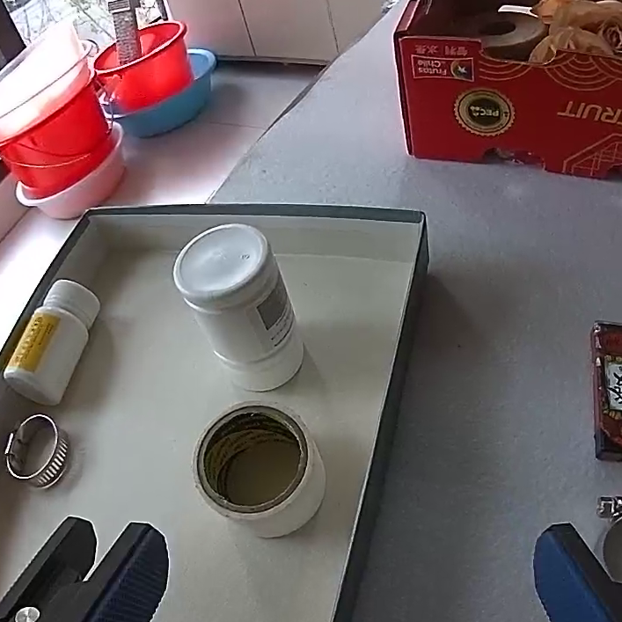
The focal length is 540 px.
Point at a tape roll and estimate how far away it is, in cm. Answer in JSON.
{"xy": [258, 466], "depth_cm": 22.8}
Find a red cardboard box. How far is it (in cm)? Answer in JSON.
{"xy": [575, 113], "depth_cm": 25.6}
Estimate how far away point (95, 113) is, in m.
1.090
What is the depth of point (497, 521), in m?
0.207
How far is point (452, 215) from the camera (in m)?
0.291
